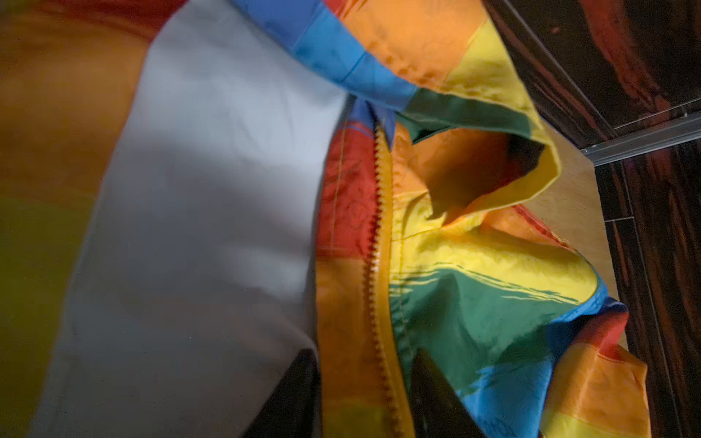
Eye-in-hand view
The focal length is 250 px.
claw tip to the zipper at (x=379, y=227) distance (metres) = 0.05
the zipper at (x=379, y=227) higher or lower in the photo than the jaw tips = higher
